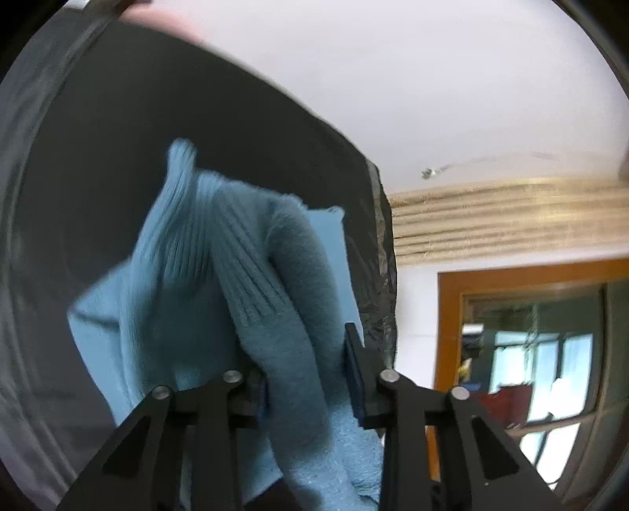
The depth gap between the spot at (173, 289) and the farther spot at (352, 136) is 73.0cm.
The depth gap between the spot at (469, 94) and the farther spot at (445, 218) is 48.4cm.
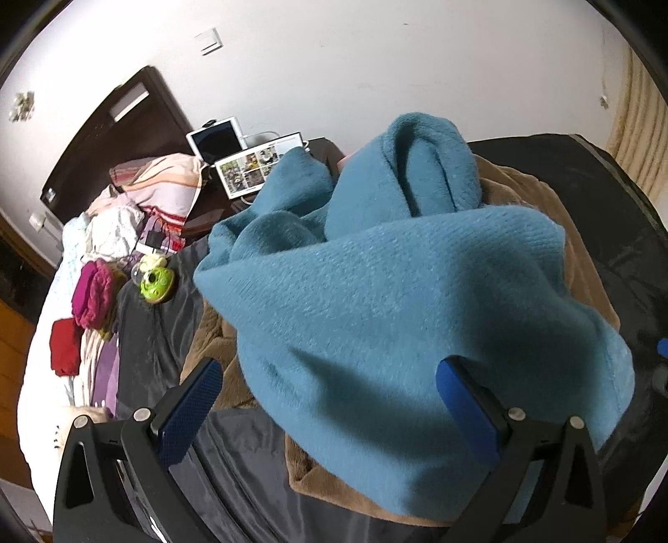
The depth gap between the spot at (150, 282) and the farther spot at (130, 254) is 50.4cm.
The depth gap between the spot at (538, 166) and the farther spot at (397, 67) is 24.5cm.
